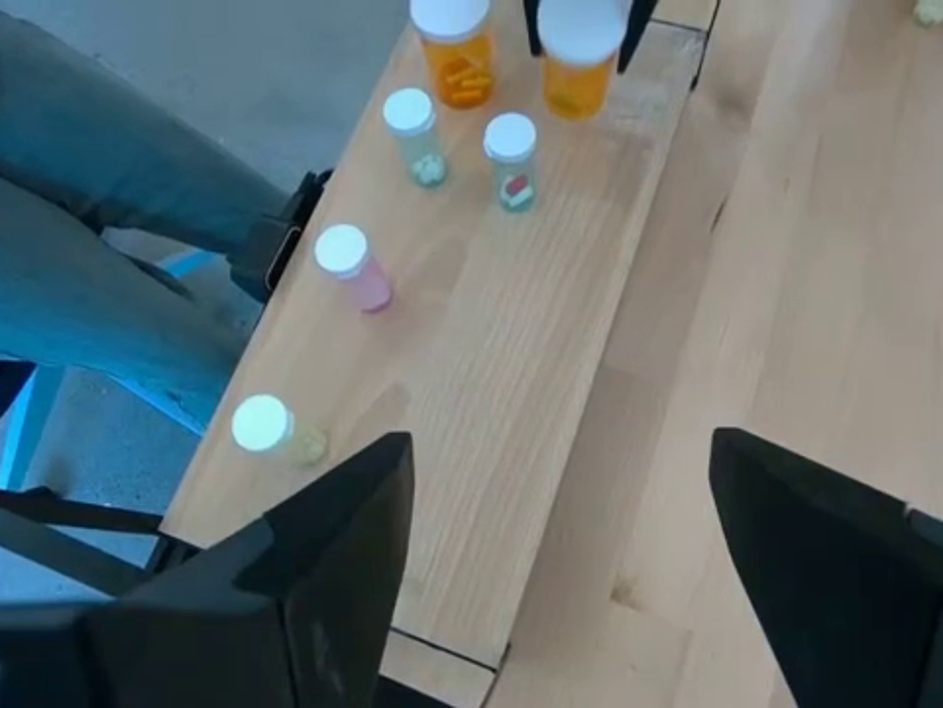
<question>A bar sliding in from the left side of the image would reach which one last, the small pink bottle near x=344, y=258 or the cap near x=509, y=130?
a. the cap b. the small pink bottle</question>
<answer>a. the cap</answer>
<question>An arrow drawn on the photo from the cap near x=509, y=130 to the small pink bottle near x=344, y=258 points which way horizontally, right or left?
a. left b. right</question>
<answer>a. left</answer>
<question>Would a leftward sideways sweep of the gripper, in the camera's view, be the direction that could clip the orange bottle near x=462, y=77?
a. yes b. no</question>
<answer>a. yes</answer>
